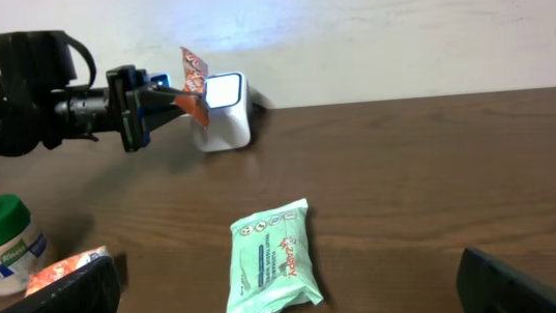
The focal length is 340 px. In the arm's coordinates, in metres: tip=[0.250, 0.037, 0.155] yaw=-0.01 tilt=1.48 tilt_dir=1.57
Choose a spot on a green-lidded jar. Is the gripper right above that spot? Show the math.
Green-lidded jar: pixel (3, 252)
Going straight down, the gripper lands: below the picture
Gap right in the picture: about -0.288 m
Gap up in the picture: about 0.165 m
Picture right, in the arm's axes = (cos(yaw), sin(yaw)) = (cos(-0.01), sin(-0.01)) = (1.000, -0.010)
Picture up, in the arm's axes = (-sin(yaw), cos(yaw)) = (0.010, 1.000)
Move = gap right * picture right + gap up * picture up = -0.288 * (1.000, -0.010) + 0.165 * (0.010, 1.000) = (-0.286, 0.168) m
Target = tip + move = (0.250, 0.037) + (-0.286, 0.168) = (-0.036, 0.205) m
Distance to move = sqrt((-0.286)^2 + 0.168^2) = 0.332 m
Lined up (within 0.02 m)? 0.332 >= 0.02, so no
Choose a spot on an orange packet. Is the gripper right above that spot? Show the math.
Orange packet: pixel (193, 104)
Going straight down, the gripper lands: below the picture
Gap right in the picture: about -0.121 m
Gap up in the picture: about 0.329 m
Picture right, in the arm's axes = (cos(yaw), sin(yaw)) = (cos(-0.01), sin(-0.01)) = (1.000, -0.010)
Picture up, in the arm's axes = (-sin(yaw), cos(yaw)) = (0.010, 1.000)
Move = gap right * picture right + gap up * picture up = -0.121 * (1.000, -0.010) + 0.329 * (0.010, 1.000) = (-0.118, 0.330) m
Target = tip + move = (0.250, 0.037) + (-0.118, 0.330) = (0.132, 0.367) m
Distance to move = sqrt((-0.118)^2 + 0.330^2) = 0.350 m
Lined up (within 0.02 m)? 0.350 >= 0.02, so no
